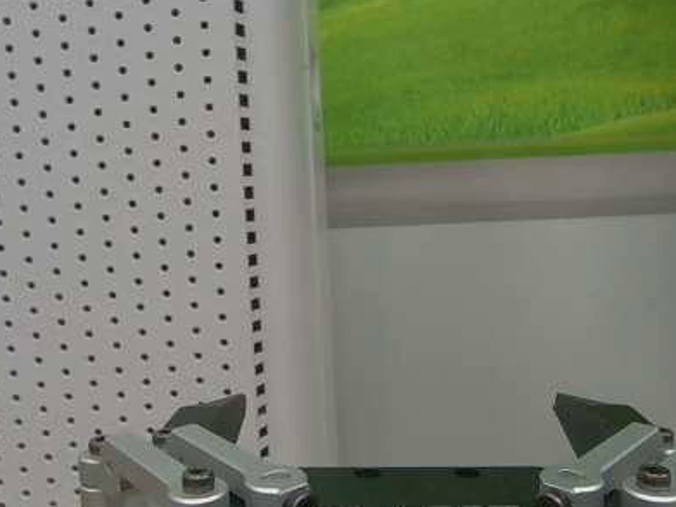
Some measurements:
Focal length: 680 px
Find the real distance, not the image one, between pixel (x=536, y=172) and pixel (x=538, y=353). Use inches. Number only. 10.0
Camera-to-pixel (x=431, y=16) range? Use inches. Number only. 35.4
How far is pixel (x=536, y=172) from me, looking through this camera? Use inches. Number only. 36.0
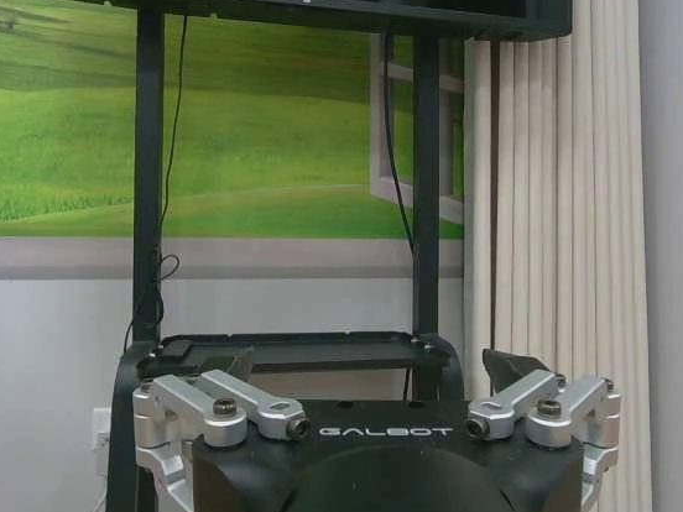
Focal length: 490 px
Find the real distance, not the image one, between pixel (x=661, y=481) and pixel (x=151, y=505). Use inches. Number only. 39.2
Camera-to-pixel (x=661, y=481) range? Use inches. Number only. 38.9
How far is pixel (x=92, y=354) from me, looking through this camera? Use inches. Number only. 38.1
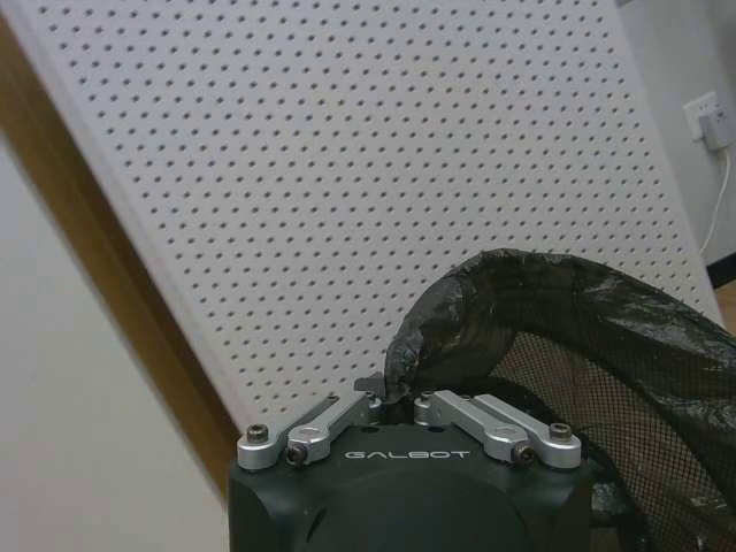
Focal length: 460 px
Find the real distance, not the image one, between pixel (x=186, y=518) and pixel (x=154, y=238). Use inches. Number only. 12.3
Camera-to-pixel (x=186, y=518) range? Use inches. Number only. 19.8
How far is pixel (x=446, y=106) from me, looking through this camera? Use inches. Number only. 17.3
